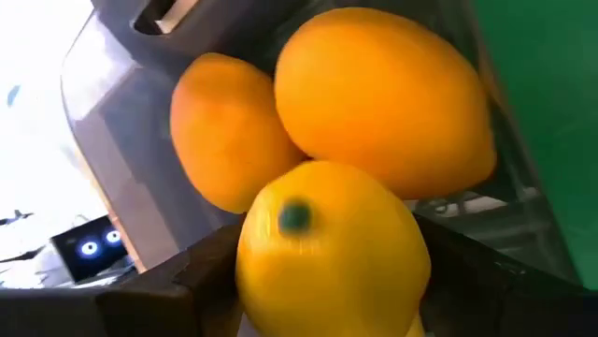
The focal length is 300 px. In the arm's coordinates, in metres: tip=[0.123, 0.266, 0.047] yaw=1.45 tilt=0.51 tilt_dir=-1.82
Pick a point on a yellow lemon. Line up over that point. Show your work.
Yellow lemon: pixel (332, 249)
Going straight down, the gripper lands at: (329, 224)
Offset right in the picture ≈ 0.017 m
Offset up in the picture ≈ 0.014 m (measured in the arm's xy plane; from this camera angle, the point appears below the landing spot)
Picture right, in the arm's axes = (cos(yaw), sin(yaw)) = (cos(1.45), sin(1.45)) = (0.121, 0.993)
Picture up, in the arm's axes = (-sin(yaw), cos(yaw)) = (-0.993, 0.121)
Move = offset right × picture right + offset up × picture up = 0.017 × (0.121, 0.993) + 0.014 × (-0.993, 0.121) = (-0.012, 0.019) m
Goal = tip + move = (0.123, 0.266) + (-0.012, 0.019) = (0.111, 0.285) m
Distance to move = √((-0.012)² + 0.019²) = 0.022 m
Lined up before the move (within 0.02 m)? 0.022 ≥ 0.02, so no
